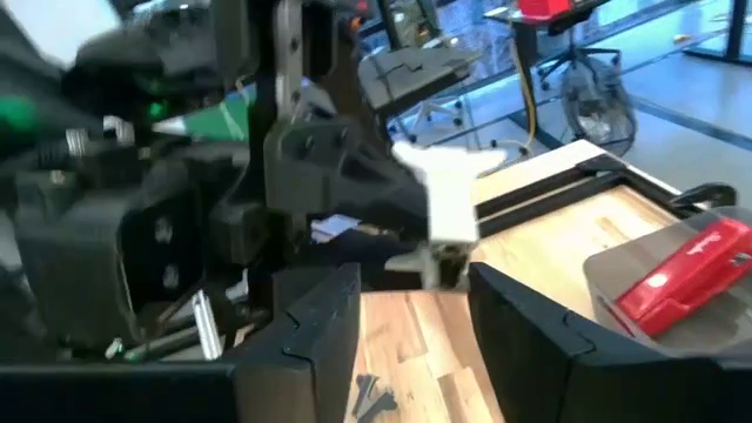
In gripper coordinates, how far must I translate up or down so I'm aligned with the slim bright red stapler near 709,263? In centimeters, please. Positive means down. 13.3
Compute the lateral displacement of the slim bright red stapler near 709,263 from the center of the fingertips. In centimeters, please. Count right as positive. 32.7
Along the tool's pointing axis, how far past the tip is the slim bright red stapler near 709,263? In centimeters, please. 25.1
